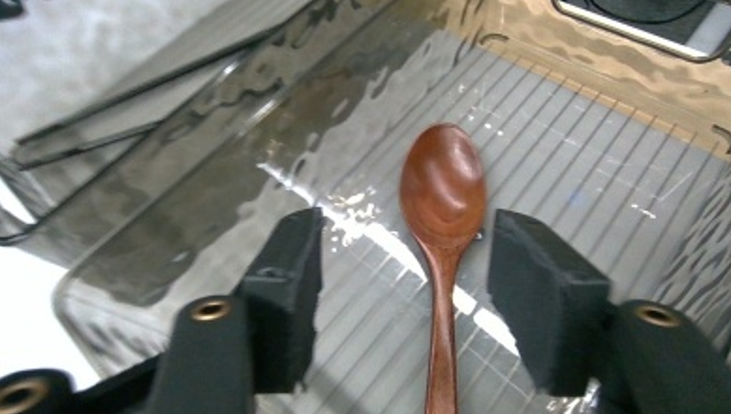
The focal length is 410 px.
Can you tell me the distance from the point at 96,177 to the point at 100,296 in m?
0.041

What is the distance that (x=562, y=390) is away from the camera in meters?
0.076

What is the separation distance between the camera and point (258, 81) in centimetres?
17.5

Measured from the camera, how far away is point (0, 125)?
0.243 meters

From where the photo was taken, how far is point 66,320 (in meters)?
0.118

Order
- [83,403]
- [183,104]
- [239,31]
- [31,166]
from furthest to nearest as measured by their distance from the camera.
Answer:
1. [239,31]
2. [31,166]
3. [183,104]
4. [83,403]

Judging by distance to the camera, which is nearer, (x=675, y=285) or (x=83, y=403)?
(x=83, y=403)

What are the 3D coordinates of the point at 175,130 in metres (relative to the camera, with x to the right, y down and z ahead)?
(-0.073, -0.029, 0.156)

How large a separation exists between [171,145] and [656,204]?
21.8 centimetres

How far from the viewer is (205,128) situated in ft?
0.545

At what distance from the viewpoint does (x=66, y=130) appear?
26.1 cm

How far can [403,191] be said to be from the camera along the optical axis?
7.75 inches

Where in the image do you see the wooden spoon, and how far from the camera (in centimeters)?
(444, 228), 18.5 centimeters

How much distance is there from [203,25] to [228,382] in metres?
0.306

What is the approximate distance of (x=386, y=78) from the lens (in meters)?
0.246

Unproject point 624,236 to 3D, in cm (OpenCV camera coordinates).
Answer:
(12.0, 1.3, 18.8)

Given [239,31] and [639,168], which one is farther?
[239,31]
